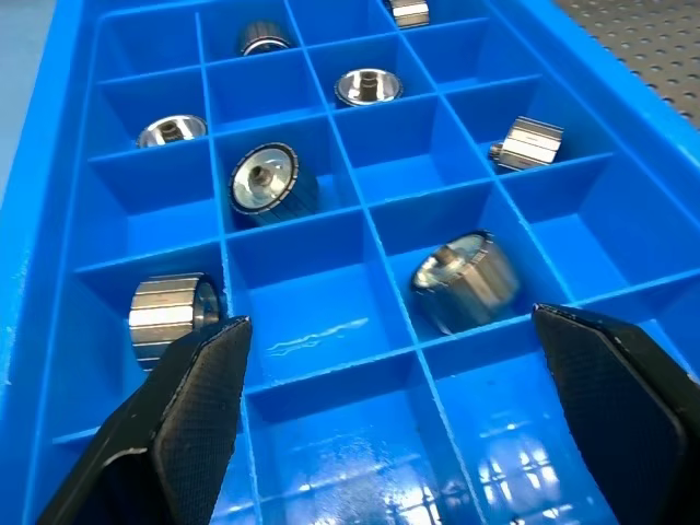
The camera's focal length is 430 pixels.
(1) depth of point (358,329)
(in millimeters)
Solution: 165
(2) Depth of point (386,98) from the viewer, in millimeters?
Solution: 208
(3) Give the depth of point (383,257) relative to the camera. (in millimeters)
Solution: 142
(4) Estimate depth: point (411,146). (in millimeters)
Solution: 210
